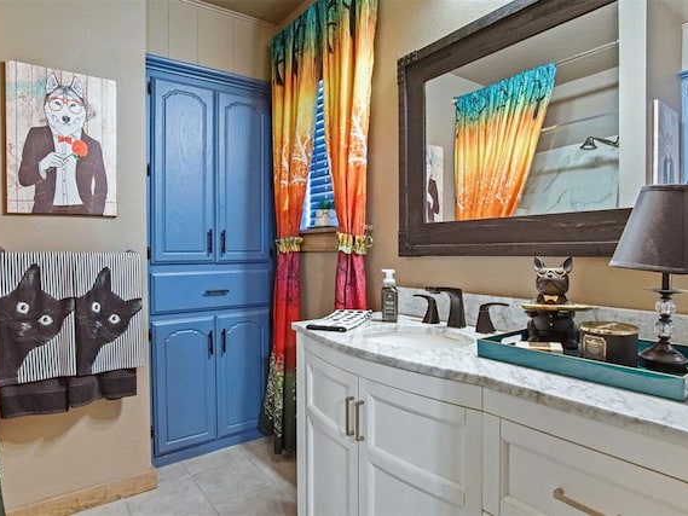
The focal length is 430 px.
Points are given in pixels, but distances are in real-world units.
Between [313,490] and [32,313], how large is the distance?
1.34 meters

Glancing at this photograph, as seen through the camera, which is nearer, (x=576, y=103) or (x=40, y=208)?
(x=576, y=103)

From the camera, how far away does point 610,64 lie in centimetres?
125

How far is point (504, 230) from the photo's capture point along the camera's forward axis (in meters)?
1.50

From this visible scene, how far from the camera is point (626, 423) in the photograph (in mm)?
748

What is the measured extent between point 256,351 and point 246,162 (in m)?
1.18

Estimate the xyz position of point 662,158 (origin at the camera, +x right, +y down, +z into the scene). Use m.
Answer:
(0.83, -0.26, 1.14)

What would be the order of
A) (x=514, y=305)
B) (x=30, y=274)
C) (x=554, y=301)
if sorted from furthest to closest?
(x=30, y=274), (x=514, y=305), (x=554, y=301)

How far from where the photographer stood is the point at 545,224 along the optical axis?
138 cm

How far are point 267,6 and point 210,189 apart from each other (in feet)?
3.77

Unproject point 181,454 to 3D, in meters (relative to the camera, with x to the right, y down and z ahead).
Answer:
(-0.91, 1.11, 2.39)

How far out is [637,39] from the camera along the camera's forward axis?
119 centimetres

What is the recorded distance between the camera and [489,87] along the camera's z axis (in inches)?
61.9

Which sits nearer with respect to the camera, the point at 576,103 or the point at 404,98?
the point at 576,103

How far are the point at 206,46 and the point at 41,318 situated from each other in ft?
5.72

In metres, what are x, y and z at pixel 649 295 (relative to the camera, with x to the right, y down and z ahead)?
(0.82, 0.10, 1.17)

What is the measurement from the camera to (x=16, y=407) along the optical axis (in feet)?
5.61

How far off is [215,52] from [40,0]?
918 millimetres

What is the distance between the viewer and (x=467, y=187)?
5.40 feet

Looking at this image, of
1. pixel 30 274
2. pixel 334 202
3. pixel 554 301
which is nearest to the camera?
pixel 554 301

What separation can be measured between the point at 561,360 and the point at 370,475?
26.1 inches

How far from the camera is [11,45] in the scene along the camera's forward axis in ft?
5.80
